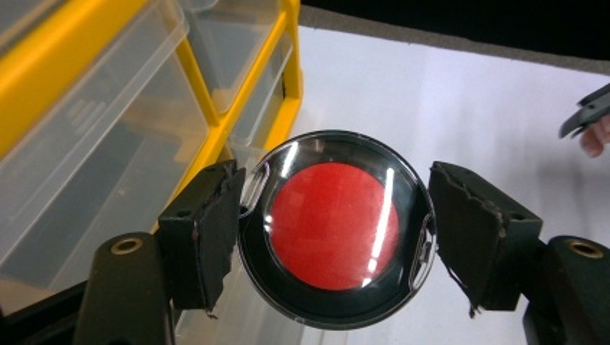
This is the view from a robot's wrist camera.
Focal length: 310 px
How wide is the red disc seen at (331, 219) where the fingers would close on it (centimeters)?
3.3
